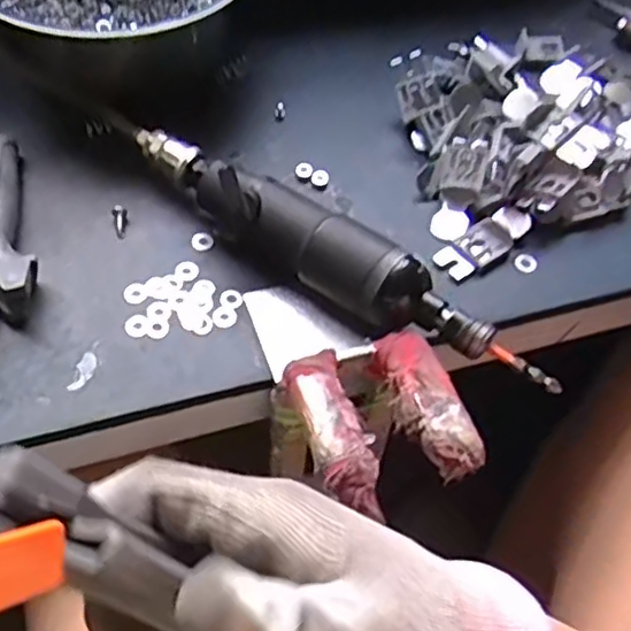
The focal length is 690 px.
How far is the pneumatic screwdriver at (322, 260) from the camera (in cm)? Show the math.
Edges: (155, 131), (547, 392)
Real size parallel to the image plane: about 25.1 cm
Size in the image = sqrt((547 - 155)^2 + (392 - 131)^2) = 471 px
Distance from the camera = focal length * real size / size in the image = 690 * 25.1 / 471 = 36.8 cm
